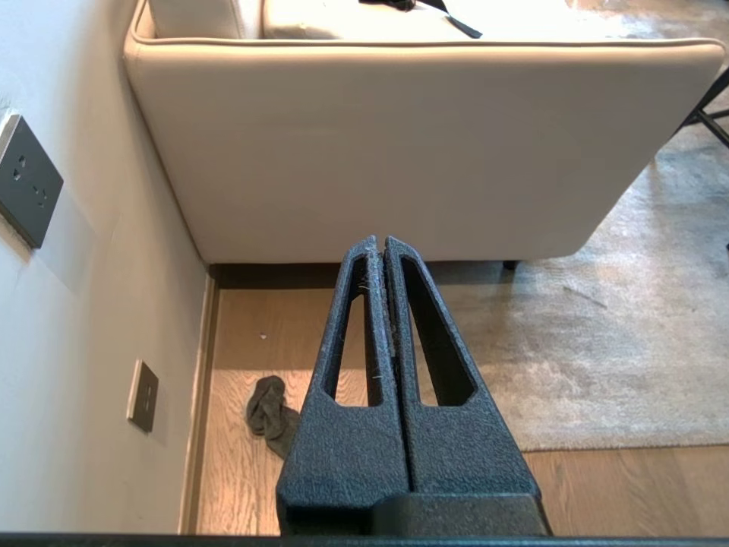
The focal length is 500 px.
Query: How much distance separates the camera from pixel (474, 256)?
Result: 1.119 m
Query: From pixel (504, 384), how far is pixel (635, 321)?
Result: 0.387 m
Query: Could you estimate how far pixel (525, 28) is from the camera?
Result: 1.116 m
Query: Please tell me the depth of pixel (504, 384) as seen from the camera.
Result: 1.137 m
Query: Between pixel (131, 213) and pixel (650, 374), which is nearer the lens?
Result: pixel (131, 213)
